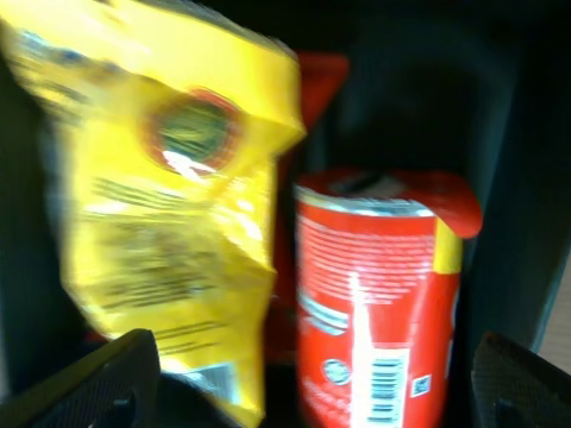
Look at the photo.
[request] So how far away from us is the yellow packet at pixel (177, 178) in this picture?
[reply] 11.7 centimetres.
[request] The surface at (101, 408) or the surface at (179, 168), which one's closer?
[reply] The surface at (101, 408).
[request] Could you figure out which of the surface at (533, 376) and the surface at (507, 146) is farther away?
[reply] The surface at (507, 146).
[request] farther from camera: the surface at (145, 299) or the surface at (458, 127)?
[reply] The surface at (458, 127).
